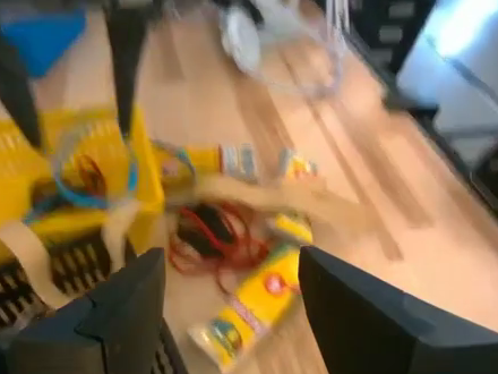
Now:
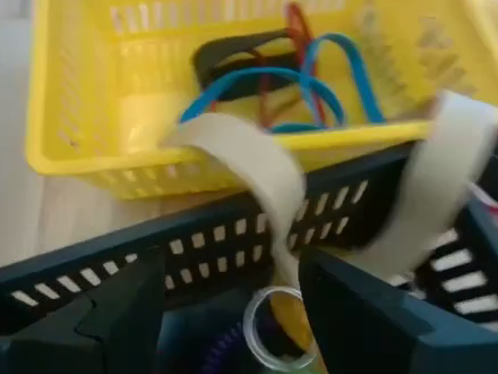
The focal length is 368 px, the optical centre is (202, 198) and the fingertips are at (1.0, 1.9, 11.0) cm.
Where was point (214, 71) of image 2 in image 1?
[39, 196]
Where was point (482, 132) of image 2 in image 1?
[128, 216]
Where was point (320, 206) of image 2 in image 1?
[71, 263]
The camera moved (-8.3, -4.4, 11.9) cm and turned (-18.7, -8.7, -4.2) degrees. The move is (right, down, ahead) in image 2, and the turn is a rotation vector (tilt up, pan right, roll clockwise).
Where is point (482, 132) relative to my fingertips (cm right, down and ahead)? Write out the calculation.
In image 1: (128, 216)
Lens distortion: small
With the camera's turn undone = (128, 216) rotated by (18.7, 8.7, 4.2) degrees = (187, 90)
Shift in x = 187 − 482 = -295 px
Pixels from centre = 187 − 202 = -15 px
Depth = (focal length × move right − pixels from centre × move ahead) / shift = (368 × (-8.3) − (-15) × 11.9) / (-295) = (-3054.4 − (-178.5)) / (-295) = -2875.9 / (-295) = 9.7 cm
Right of the camera = (x − centre x) × depth / focal length = (482 − 202) × 9.7 / 368 = 7.4 cm
Down from the camera = (y − centre y) × depth / focal length = (132 − 198) × 9.7 / 368 = -1.7 cm
From the fingertips = (right, down, depth) − fingertips = (7.4, -1.7, 9.7) − (1.0, 1.9, 11.0) = (6.4, -3.6, -1.3) cm
Between the fingers? no
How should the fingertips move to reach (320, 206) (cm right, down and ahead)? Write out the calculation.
In image 1: (71, 263)
Lens distortion: small
With the camera's turn undone = (71, 263) rotated by (18.7, 8.7, 4.2) degrees = (132, 134)
Shift in x = 132 − 320 = -188 px
Pixels from centre = 132 − 202 = -70 px
Depth = (focal length × move right − pixels from centre × move ahead) / shift = (368 × (-8.3) − (-70) × 11.9) / (-188) = (-3054.4 − (-833)) / (-188) = -2221.4 / (-188) = 11.8 cm
Right of the camera = (x − centre x) × depth / focal length = (320 − 202) × 11.8 / 368 = 3.8 cm
Down from the camera = (y − centre y) × depth / focal length = (206 − 198) × 11.8 / 368 = 0.3 cm
From the fingertips = (right, down, depth) − fingertips = (3.8, 0.3, 11.8) − (1.0, 1.9, 11.0) = (2.8, -1.6, 0.8) cm
Between the fingers? maybe
